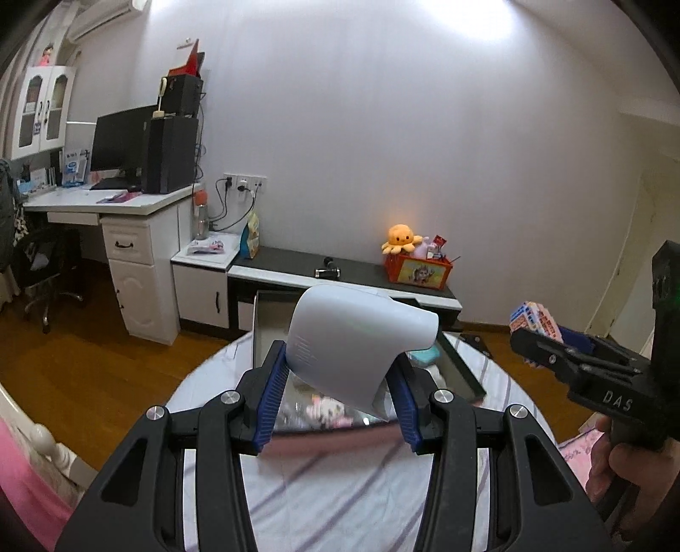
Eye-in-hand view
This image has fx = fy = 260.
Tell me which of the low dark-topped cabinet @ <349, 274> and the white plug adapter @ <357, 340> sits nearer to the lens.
The white plug adapter is nearer the lens.
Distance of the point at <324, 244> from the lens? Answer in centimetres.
Maybe 145.9 centimetres.
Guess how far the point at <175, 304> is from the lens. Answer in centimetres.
Looks like 116.5 centimetres.
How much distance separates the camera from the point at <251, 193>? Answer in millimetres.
1298 millimetres, roughly.
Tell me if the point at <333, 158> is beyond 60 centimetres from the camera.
yes
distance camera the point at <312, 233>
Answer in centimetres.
142.6 centimetres.
